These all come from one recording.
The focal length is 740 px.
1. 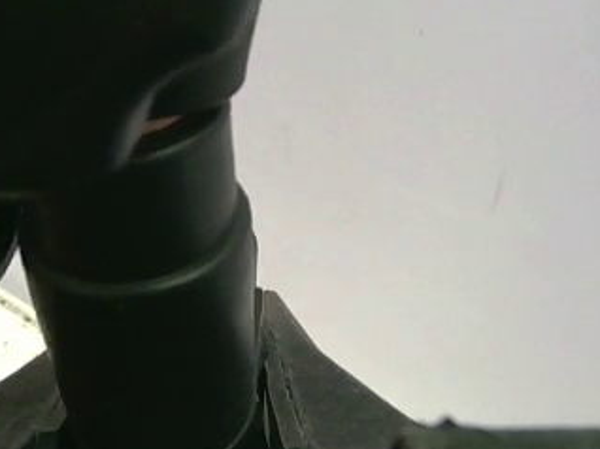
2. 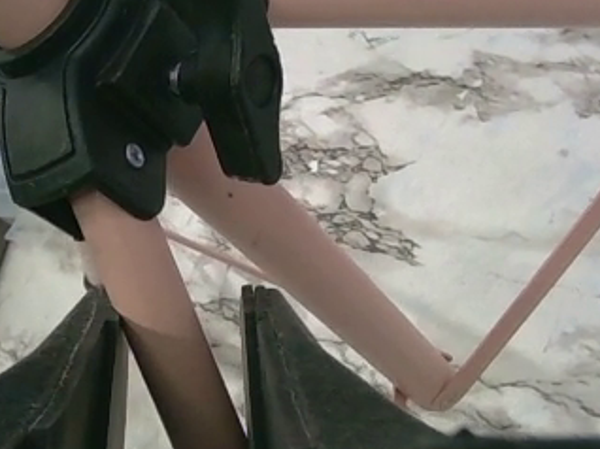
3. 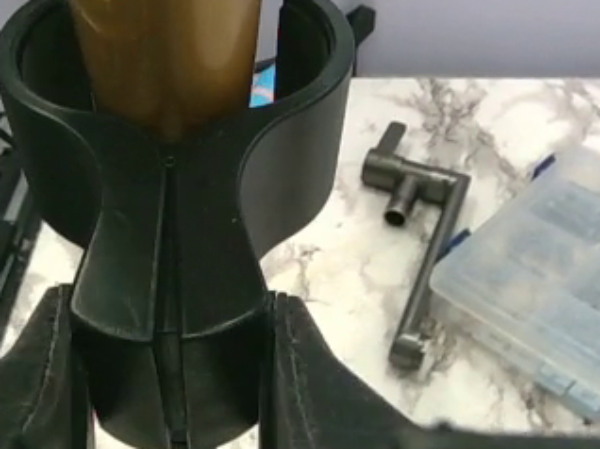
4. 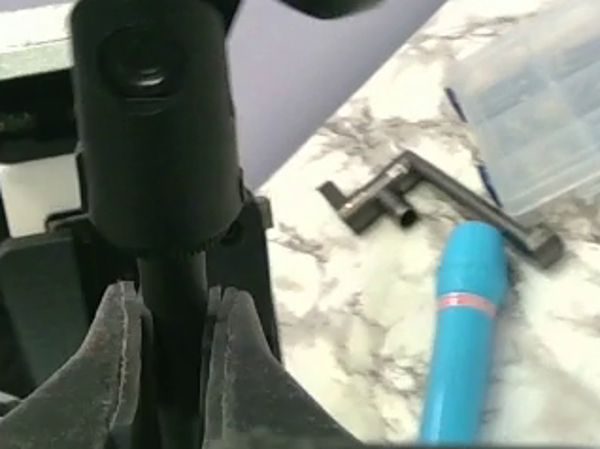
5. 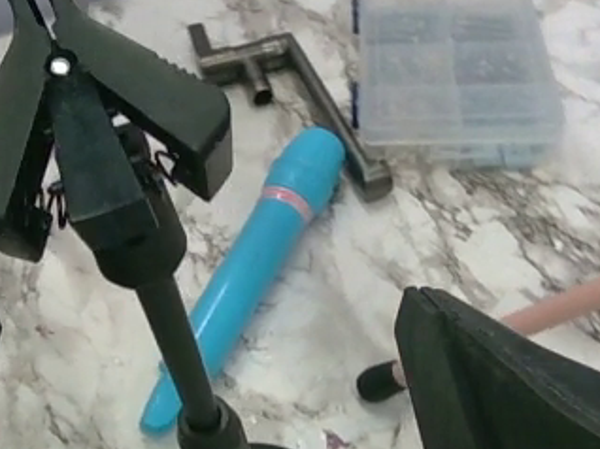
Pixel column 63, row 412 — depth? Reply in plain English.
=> It's roughly 42.9 cm from the lens.
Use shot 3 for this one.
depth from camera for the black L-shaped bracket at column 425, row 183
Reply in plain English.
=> Depth: 60.1 cm.
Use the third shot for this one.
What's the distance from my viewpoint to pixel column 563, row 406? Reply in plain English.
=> Approximately 47.8 cm.
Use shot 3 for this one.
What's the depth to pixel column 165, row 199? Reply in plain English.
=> Around 12.6 cm.
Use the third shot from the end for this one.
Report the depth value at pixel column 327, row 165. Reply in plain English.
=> It's about 16.0 cm away.
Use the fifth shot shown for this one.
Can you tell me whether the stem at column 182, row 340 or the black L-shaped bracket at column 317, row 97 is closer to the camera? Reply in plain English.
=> The nearer one is the stem.
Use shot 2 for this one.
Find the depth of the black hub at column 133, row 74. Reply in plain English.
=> Around 12.6 cm.
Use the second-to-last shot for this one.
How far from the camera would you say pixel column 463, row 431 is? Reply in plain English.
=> Pixel column 463, row 431 sits about 43.7 cm away.
